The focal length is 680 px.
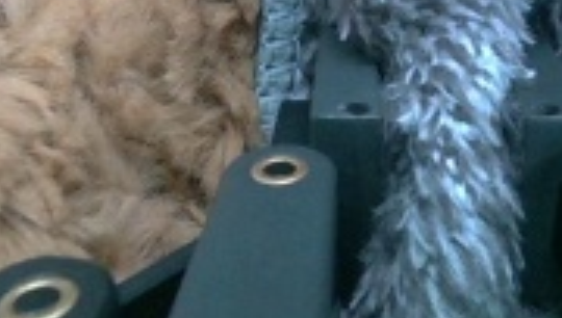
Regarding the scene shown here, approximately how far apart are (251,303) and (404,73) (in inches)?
1.57

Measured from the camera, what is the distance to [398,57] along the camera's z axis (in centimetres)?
8.8

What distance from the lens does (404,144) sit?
82 millimetres

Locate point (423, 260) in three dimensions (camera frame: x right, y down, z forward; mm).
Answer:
(16, 11, 76)

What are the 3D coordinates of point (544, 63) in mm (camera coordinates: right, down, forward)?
(36, -13, 88)

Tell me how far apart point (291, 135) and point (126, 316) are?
0.033 m

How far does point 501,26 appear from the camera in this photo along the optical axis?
0.087m

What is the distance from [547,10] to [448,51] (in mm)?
23

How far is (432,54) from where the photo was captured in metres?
0.085

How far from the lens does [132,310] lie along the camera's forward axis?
74 millimetres

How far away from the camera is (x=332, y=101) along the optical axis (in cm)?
8.5

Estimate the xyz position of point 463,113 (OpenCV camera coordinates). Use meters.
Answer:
(0.022, -0.006, 0.081)

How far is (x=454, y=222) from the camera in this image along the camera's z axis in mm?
76

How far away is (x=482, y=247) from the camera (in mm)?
75

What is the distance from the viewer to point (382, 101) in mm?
85
